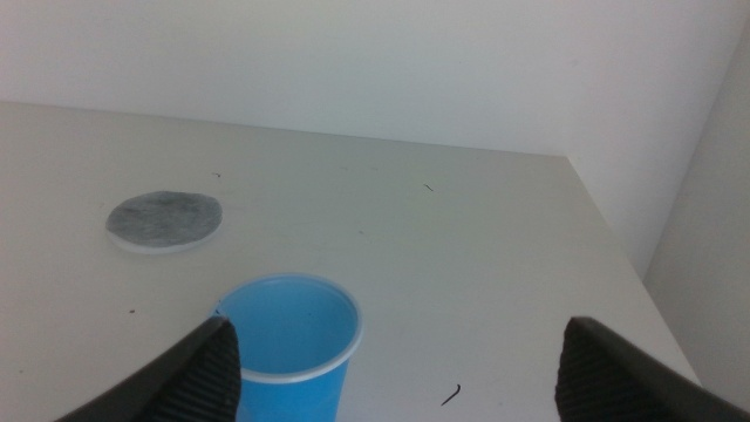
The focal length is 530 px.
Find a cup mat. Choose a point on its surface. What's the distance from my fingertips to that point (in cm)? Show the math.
Where the fingertips would meet: pixel (399, 356), depth ≈ 11.9 cm
Cup mat: pixel (164, 220), depth ≈ 43.7 cm
Forward = object depth − fingertip depth = 43.7 − 11.9 = 31.8 cm
Right of the fingertips ≈ -17.4 cm
Down from the fingertips ≈ -2.6 cm
Distance = √(forward² + right² + down²) = √(31.8² + (-17.4)² + (-2.6)²) = 36.3 cm
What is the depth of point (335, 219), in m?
0.468
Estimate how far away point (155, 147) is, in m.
0.575
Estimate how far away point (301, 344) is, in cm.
27.6
